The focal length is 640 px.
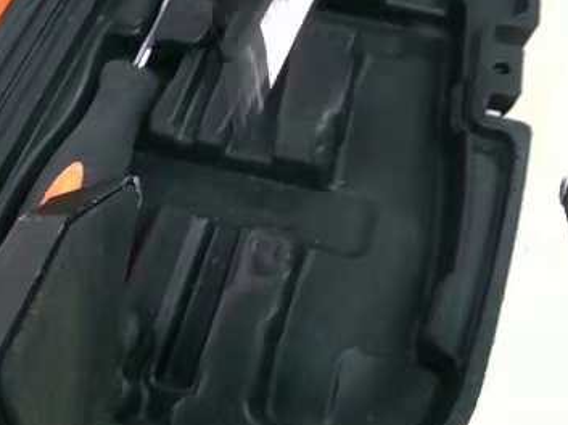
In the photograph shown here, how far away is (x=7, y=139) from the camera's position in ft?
0.582

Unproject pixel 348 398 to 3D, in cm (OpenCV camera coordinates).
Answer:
(1.6, 4.6, 16.1)

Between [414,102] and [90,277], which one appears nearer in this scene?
[90,277]

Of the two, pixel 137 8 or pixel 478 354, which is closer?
pixel 478 354

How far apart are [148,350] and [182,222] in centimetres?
3.7

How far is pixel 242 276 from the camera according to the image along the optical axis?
164 millimetres

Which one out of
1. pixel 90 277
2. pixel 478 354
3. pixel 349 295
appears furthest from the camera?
pixel 349 295

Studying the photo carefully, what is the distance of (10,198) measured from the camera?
17.3 cm

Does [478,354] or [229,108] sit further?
[229,108]

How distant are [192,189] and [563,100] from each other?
0.127 metres

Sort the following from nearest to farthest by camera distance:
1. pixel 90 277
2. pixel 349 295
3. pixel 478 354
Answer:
pixel 90 277 < pixel 478 354 < pixel 349 295

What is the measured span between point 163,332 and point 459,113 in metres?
0.103

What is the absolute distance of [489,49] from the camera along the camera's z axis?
0.604ft

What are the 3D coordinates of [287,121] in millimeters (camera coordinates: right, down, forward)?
(1, -27, 183)

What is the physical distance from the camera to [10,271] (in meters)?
0.070

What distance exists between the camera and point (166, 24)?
0.200m

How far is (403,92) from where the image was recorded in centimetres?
20.4

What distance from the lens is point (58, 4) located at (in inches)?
7.80

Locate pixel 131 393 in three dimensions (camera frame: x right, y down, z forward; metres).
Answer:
(-0.036, 0.042, 0.152)

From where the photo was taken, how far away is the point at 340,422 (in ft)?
0.514

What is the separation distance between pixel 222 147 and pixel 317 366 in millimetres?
68

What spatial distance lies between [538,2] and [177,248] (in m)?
0.135

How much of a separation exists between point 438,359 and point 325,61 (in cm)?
9.3
